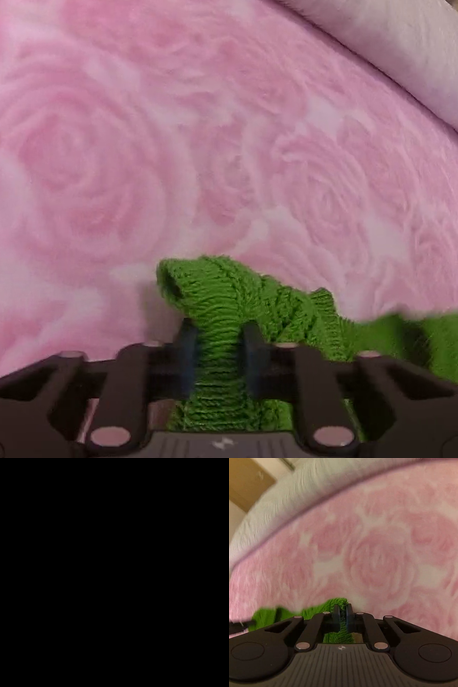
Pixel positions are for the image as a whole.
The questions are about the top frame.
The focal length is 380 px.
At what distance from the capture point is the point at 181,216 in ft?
0.71

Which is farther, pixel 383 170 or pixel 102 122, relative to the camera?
pixel 383 170

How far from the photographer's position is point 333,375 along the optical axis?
0.09 meters

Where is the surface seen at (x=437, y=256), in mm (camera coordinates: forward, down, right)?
(396, 30, 241)

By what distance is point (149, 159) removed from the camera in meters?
0.22

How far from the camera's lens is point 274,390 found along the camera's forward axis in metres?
0.10

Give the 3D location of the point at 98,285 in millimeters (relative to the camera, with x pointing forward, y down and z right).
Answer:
(173, 27, -61)

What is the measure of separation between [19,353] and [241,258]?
13.7 cm

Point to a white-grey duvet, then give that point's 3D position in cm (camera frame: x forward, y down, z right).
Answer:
[409,37], at (46.9, -28.2, 26.6)

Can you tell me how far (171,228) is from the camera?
0.21 meters

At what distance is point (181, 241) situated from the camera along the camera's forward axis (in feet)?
0.69

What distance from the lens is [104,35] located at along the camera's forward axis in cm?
23.3

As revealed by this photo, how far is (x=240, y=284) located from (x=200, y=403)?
5.2 centimetres

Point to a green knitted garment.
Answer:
(296, 313)

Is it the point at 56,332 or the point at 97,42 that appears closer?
the point at 56,332

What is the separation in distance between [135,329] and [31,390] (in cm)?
9.7

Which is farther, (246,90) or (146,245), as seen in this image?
(246,90)

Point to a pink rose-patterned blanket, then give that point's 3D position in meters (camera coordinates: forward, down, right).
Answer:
(36, 124), at (0.183, -0.057, -0.103)

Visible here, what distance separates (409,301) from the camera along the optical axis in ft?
1.07

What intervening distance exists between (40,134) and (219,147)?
0.12 metres
